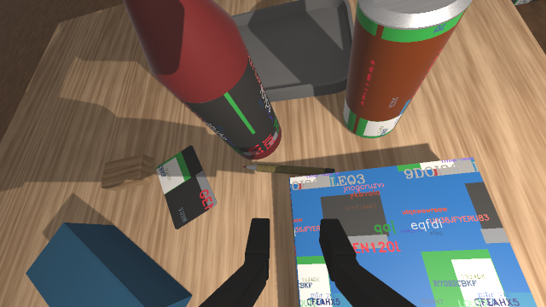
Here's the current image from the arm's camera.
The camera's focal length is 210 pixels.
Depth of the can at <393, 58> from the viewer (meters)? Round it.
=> around 0.12 meters
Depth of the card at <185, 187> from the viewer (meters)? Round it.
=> around 0.25 meters
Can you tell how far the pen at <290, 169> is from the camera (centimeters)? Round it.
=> around 22 centimeters
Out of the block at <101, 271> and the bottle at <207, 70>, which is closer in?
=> the bottle
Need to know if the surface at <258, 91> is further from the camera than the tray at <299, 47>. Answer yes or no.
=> no
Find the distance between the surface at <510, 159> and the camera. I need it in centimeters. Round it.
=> around 18 centimeters
